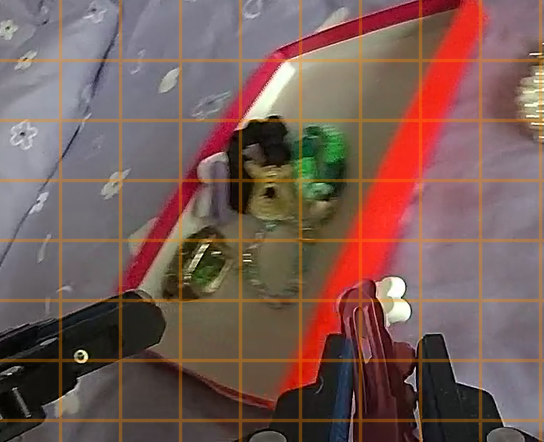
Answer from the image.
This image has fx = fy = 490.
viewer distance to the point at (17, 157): 0.675 meters
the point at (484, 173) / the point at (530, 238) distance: 0.049 meters
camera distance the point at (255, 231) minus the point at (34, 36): -0.454 meters
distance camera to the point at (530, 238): 0.182 meters
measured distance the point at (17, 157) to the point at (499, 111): 0.676 meters
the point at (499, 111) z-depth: 0.237 meters
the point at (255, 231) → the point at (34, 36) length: 0.713 meters
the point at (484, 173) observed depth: 0.220 meters
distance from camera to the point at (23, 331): 0.210 meters
